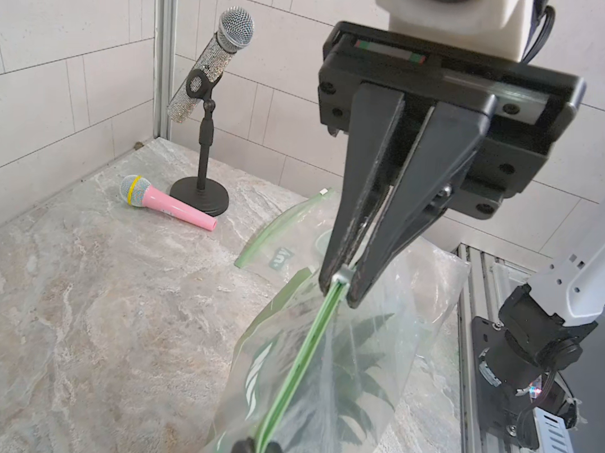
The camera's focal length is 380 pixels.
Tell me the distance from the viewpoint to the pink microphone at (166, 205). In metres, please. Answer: ~0.636 m.
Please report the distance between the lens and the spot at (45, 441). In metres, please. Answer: ~0.339 m.
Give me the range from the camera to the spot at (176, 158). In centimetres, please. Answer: ~80.6 cm.
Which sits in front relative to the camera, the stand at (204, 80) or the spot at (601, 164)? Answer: The stand at (204, 80).
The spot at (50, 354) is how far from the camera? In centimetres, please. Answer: ~40.5 cm.
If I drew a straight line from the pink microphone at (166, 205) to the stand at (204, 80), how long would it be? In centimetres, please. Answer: ~20.5 cm.
